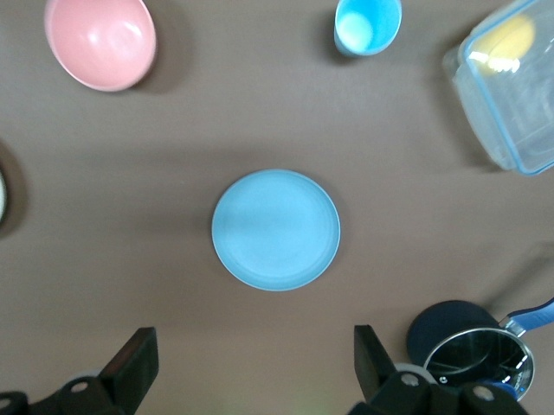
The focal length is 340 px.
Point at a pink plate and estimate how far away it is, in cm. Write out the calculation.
Pixel: (100, 39)
Edges: (49, 45), (155, 45)
Span in the image = 155 - 49 = 106 px
Actual span: about 13.4 cm
Distance from the camera = focal length * actual span / span in the image = 340 * 13.4 / 106 = 43.0 cm
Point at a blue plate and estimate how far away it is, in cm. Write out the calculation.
Pixel: (275, 225)
Edges: (212, 230), (339, 230)
Span in the image = 339 - 212 = 127 px
Actual span: about 20.3 cm
Distance from the camera = focal length * actual span / span in the image = 340 * 20.3 / 127 = 54.3 cm
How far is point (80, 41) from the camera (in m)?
0.453
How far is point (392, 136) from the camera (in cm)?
51.0
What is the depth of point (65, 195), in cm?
53.8
